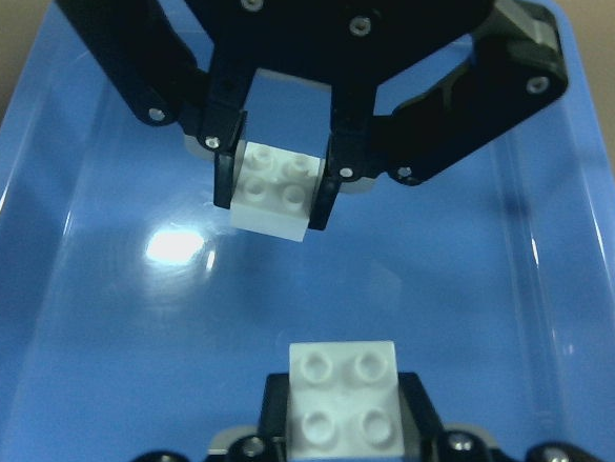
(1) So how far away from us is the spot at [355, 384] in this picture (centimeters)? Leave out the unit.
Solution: 14.4
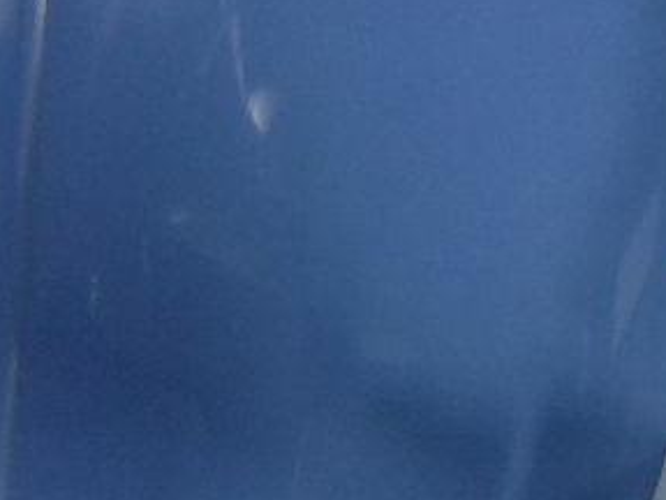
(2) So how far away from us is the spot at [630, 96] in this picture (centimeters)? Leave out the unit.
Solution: 14.7
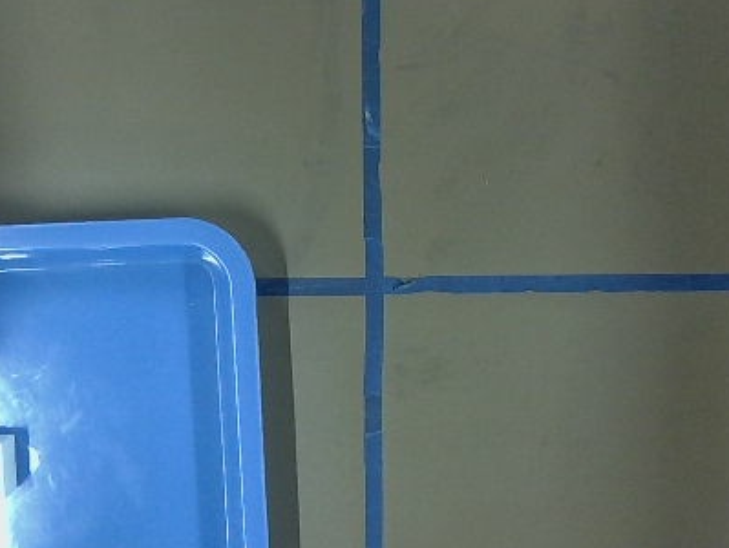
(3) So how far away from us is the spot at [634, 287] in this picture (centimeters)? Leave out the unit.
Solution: 48.2
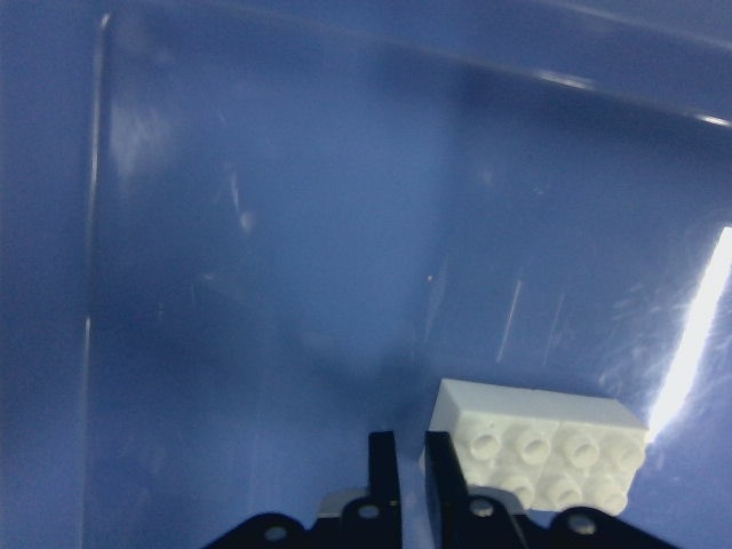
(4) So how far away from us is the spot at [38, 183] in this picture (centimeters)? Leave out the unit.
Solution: 11.7
